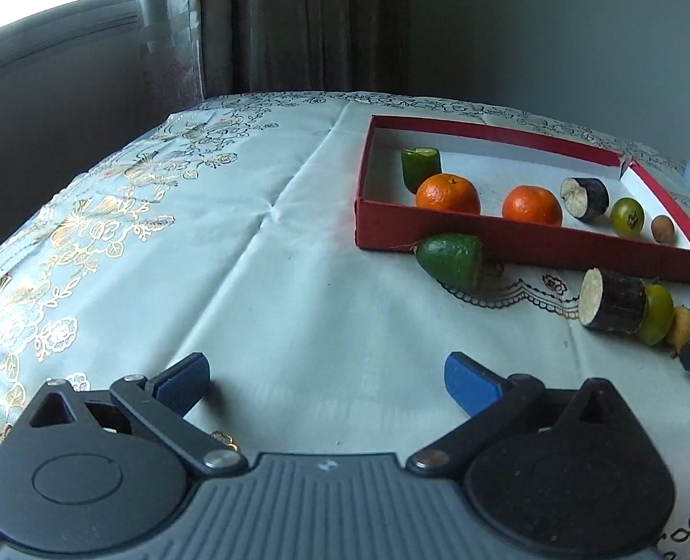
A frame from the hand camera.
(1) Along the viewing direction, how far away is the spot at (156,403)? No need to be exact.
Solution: 0.08 meters
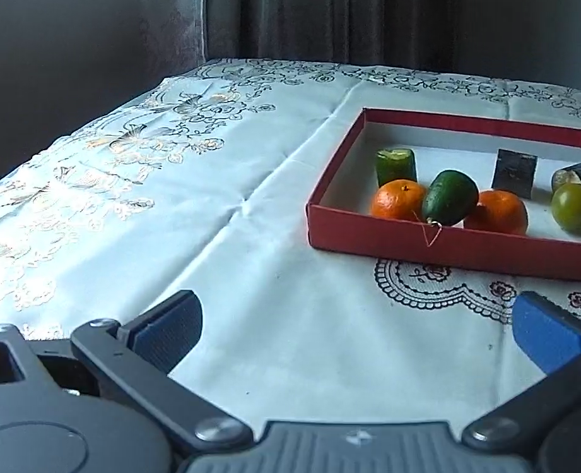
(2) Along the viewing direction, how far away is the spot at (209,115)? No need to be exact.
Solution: 0.55 meters
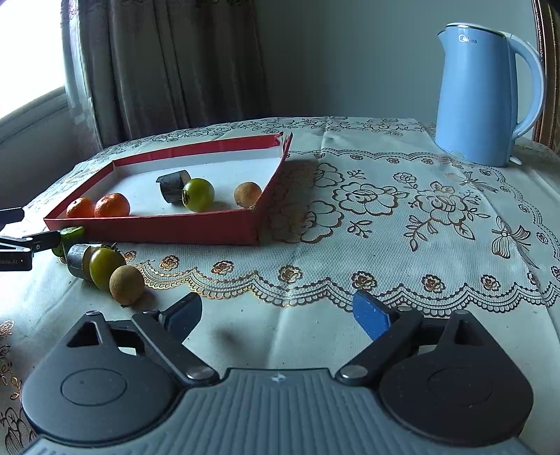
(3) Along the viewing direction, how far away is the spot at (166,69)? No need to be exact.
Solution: 0.76 meters
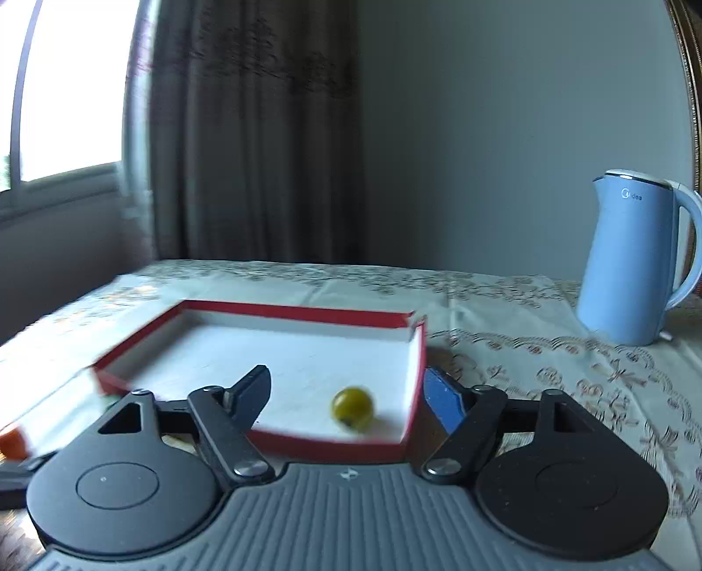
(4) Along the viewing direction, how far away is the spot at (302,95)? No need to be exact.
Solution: 1.05 meters
